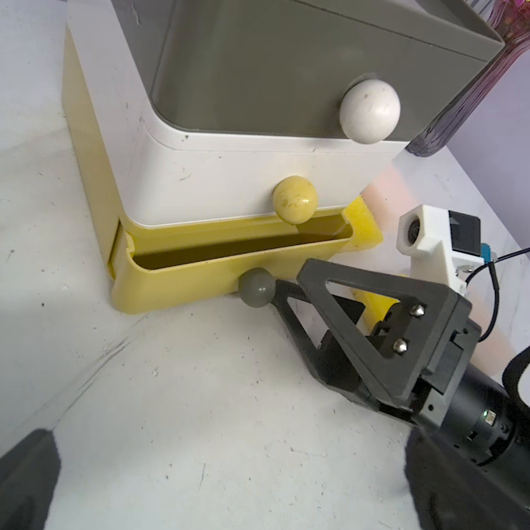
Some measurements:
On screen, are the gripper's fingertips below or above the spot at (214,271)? In the frame, the gripper's fingertips are below the spot at (214,271).
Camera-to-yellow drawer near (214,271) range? The camera is 10.1 inches from the yellow drawer near (214,271).
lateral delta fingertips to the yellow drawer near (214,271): It's 0.6 inches to the left.
